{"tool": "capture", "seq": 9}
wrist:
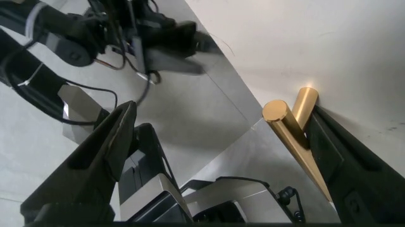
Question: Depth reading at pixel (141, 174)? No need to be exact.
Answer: The depth is 59 centimetres.

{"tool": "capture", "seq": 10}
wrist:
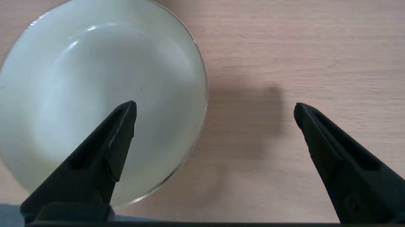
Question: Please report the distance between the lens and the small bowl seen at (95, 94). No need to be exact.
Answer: It's 17 centimetres away.

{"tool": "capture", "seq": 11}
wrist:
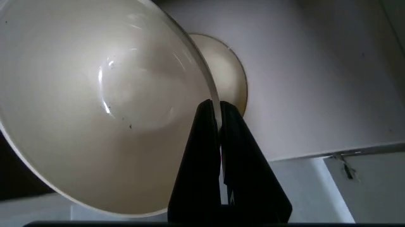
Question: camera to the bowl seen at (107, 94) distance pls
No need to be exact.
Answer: Estimated at 18 centimetres.

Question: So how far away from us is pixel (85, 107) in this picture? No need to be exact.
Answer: Its depth is about 18 centimetres.

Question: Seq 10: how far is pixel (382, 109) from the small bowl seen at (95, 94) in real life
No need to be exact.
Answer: Close to 22 centimetres.

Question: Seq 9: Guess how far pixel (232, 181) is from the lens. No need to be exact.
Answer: I'd say 78 centimetres.

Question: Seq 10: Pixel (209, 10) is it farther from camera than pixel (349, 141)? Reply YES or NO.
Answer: YES

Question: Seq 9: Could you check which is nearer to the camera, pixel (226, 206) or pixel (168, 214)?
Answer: That's pixel (168, 214).

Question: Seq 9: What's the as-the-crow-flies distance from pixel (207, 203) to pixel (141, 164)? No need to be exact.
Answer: It comes to 31 centimetres.

